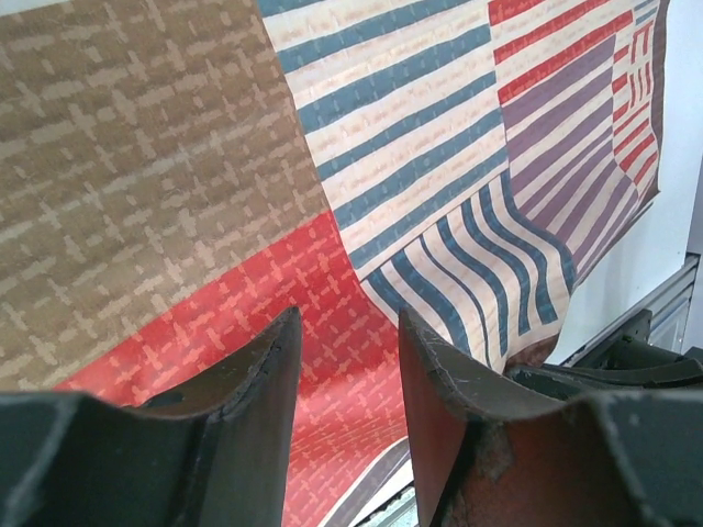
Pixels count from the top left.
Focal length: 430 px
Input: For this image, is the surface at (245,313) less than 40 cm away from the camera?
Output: Yep
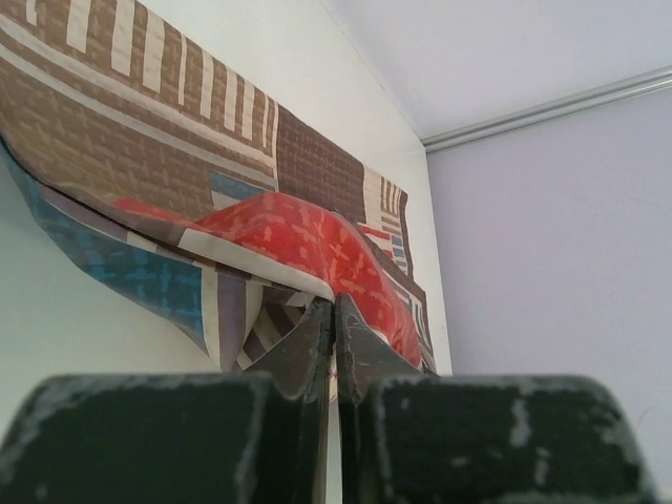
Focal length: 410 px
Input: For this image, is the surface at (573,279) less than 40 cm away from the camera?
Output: Nope
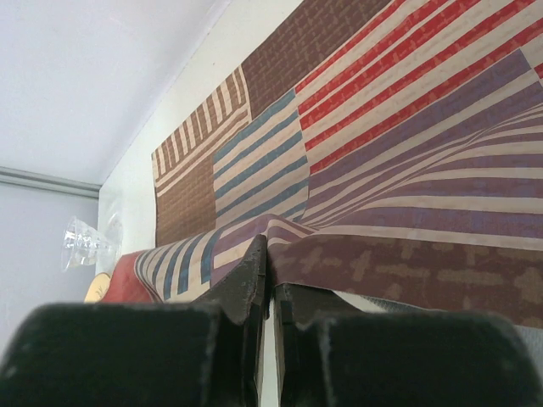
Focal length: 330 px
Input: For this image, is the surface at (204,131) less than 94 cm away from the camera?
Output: Yep
